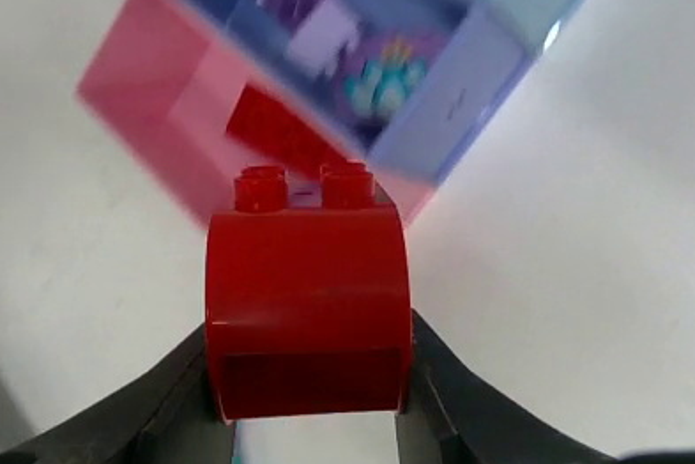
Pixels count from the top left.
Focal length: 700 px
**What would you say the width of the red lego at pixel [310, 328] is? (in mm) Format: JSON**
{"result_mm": 33}

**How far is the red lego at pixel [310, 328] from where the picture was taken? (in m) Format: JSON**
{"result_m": 0.112}

